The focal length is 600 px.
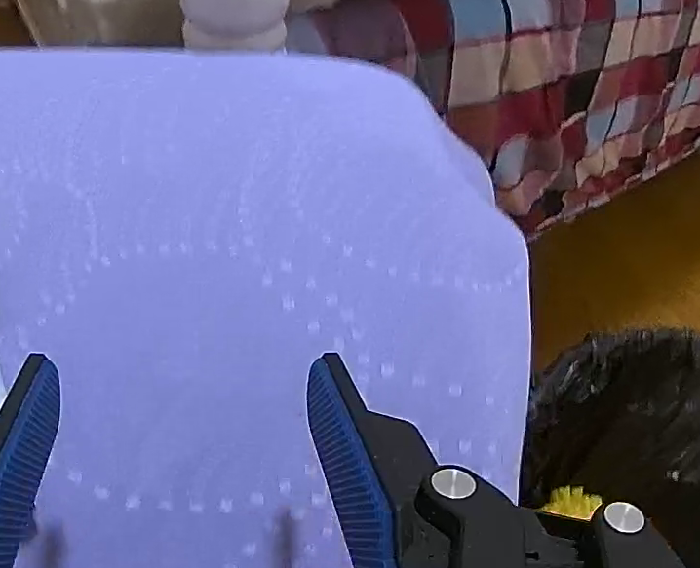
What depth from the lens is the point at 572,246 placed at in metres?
1.189

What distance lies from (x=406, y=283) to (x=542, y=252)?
103.4 cm

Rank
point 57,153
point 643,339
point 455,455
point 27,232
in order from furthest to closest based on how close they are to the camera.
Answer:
point 643,339
point 57,153
point 27,232
point 455,455

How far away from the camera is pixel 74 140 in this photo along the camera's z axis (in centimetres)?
22.4

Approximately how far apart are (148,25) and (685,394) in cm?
39.6

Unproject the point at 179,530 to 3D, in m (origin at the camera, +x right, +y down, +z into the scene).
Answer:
(-0.040, 0.064, 0.140)

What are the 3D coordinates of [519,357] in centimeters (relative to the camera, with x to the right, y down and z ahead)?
(6.0, 2.6, 20.5)

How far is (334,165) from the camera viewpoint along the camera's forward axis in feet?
0.767

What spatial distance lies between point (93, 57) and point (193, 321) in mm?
169

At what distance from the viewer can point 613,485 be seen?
1.108 feet

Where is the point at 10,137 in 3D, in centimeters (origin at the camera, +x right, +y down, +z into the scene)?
(-14.2, -6.2, 22.0)

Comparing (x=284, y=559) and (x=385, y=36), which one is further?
(x=385, y=36)

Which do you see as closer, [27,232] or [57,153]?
[27,232]

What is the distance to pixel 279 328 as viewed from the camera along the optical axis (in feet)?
0.602

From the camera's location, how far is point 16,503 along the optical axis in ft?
0.246

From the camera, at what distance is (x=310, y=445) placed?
0.162 meters

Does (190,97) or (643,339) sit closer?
(190,97)

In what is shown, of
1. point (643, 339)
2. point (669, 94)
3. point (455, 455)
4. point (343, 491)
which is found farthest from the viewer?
point (669, 94)

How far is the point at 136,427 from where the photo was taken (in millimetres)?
156

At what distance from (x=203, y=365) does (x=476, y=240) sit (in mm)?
115

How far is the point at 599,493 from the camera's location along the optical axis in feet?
1.123

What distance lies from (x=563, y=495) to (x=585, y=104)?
1.569ft

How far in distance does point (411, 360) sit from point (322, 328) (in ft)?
0.097
